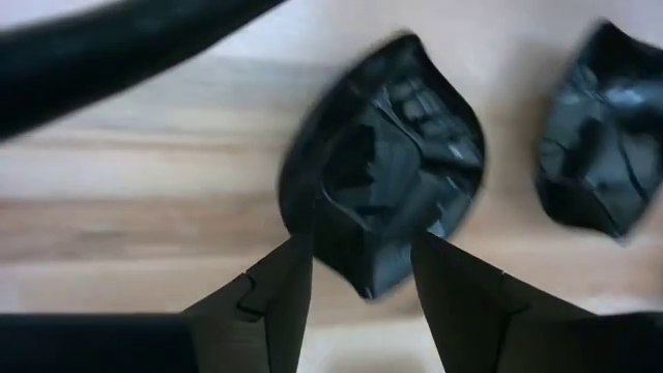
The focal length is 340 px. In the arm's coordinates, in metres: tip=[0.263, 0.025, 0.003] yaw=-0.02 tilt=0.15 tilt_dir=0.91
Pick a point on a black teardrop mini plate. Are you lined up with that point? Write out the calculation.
Black teardrop mini plate: at (383, 170)
Going straight down, the gripper lands at: (352, 219)
Offset right in the picture ≈ 0.014 m
Offset up in the picture ≈ 0.020 m
Picture right, in the arm's axes = (cos(yaw), sin(yaw)) = (cos(-0.02), sin(-0.02)) = (1.000, -0.020)
Picture up, in the arm's axes = (-sin(yaw), cos(yaw)) = (0.020, 1.000)
Move = offset right * picture right + offset up * picture up = 0.014 * (1.000, -0.020) + 0.020 * (0.020, 1.000) = (0.014, 0.020) m
Target = tip + move = (0.263, 0.025) + (0.014, 0.020) = (0.277, 0.045) m
Distance to move = sqrt(0.014^2 + 0.020^2) = 0.024 m
Lined up (within 0.02 m)? 0.024 >= 0.02, so no
